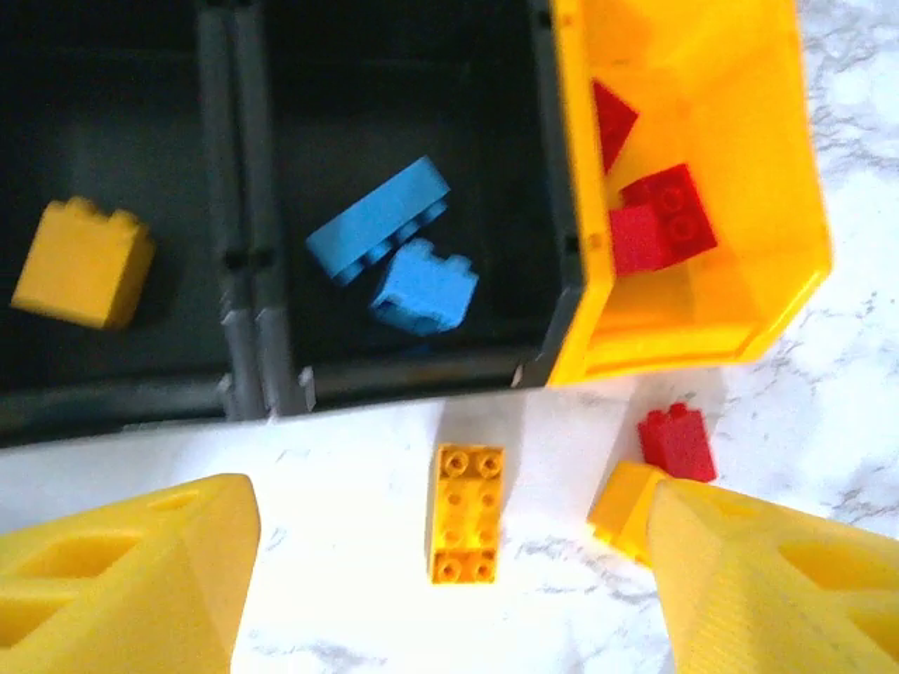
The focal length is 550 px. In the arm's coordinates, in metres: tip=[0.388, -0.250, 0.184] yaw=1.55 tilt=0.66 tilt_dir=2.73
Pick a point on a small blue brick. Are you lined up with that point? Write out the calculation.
Small blue brick: at (408, 202)
Spot straight below the gripper: (352, 428)
Error right in the image ≈ 0.018 m
Error up in the image ≈ 0.099 m
Image right, in the arm's axes = (cos(yaw), sin(yaw)) = (cos(1.55), sin(1.55)) = (0.021, 1.000)
Image up, in the arm's axes = (-sin(yaw), cos(yaw)) = (-1.000, 0.021)
Move = error right × image right + error up × image up = 0.018 × (0.021, 1.000) + 0.099 × (-1.000, 0.021) = (-0.099, 0.020) m
Target = tip + move = (0.388, -0.250) + (-0.099, 0.020) = (0.289, -0.230) m
Distance to move = √((-0.099)² + 0.020²) = 0.101 m
Lined up (within 0.02 m)? 0.101 ≥ 0.02, so no
